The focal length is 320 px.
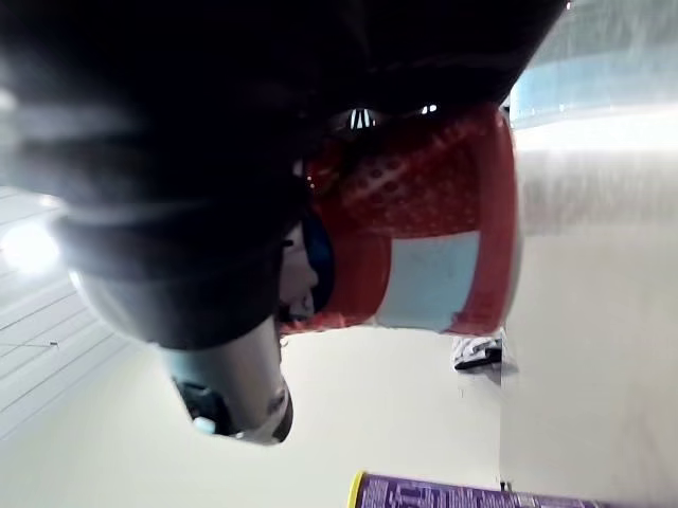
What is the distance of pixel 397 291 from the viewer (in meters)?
0.09

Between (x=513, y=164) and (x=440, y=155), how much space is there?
1.9 cm

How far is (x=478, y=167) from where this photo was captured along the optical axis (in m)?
0.08

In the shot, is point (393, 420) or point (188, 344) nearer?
point (188, 344)

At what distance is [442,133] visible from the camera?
8.2 cm

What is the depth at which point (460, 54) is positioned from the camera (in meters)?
0.07

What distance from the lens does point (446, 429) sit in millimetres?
860

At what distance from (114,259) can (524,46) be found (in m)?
0.09

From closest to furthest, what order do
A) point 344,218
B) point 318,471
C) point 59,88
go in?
point 59,88 < point 344,218 < point 318,471

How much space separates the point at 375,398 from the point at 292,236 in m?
0.98

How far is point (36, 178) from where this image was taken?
5.2cm

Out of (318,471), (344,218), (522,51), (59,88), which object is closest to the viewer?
(59,88)

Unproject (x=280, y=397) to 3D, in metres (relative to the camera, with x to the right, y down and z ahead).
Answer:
(-0.014, 0.038, 0.092)

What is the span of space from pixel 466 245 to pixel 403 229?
0.70 inches

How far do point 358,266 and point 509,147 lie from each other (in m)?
0.05

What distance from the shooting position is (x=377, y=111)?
0.09m

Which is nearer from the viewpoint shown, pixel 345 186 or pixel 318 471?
pixel 345 186

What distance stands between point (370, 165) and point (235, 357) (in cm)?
5.9

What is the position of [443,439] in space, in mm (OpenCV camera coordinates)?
(296, 456, 836)

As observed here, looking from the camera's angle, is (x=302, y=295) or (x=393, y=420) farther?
(x=393, y=420)

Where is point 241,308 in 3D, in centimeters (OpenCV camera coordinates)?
(-2.0, 1.0, 7.1)

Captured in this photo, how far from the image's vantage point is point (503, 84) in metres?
0.08

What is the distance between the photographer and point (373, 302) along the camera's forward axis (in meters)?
0.10
